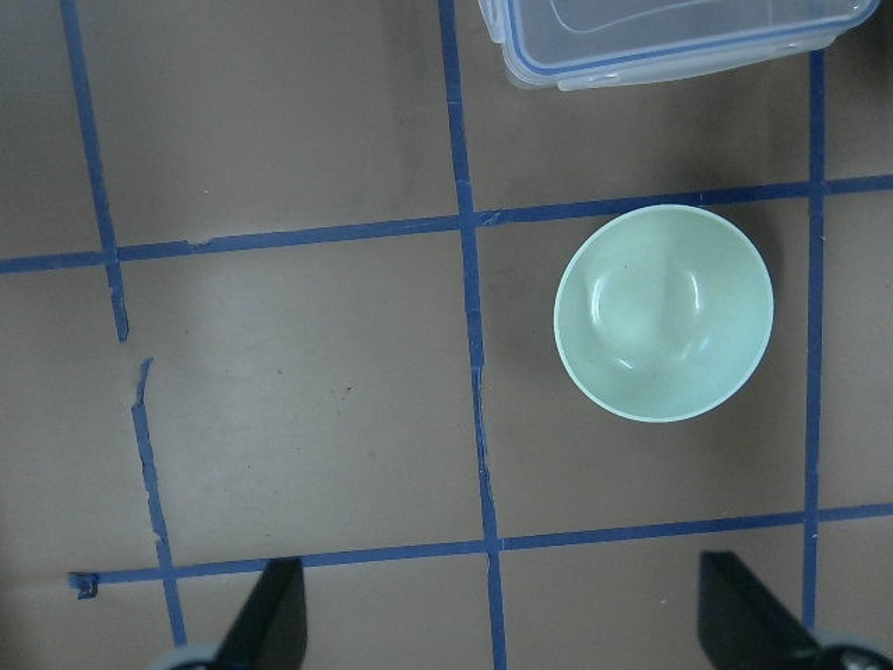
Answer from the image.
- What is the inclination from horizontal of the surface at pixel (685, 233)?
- Roughly 63°.
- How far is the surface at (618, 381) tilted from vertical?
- Roughly 27°.
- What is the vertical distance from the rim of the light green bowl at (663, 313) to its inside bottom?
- Roughly 51 millimeters.
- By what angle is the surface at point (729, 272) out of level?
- Roughly 64°.
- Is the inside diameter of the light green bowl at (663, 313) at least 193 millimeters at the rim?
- No.
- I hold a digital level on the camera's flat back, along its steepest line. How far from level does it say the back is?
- Roughly 11°.
